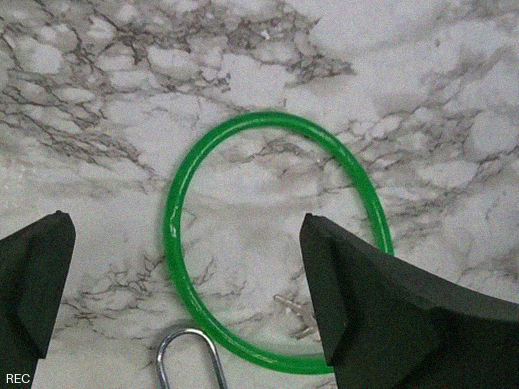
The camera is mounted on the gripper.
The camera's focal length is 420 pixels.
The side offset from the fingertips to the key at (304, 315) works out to 3.4 inches right.
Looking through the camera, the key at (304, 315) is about 13.5 inches away.
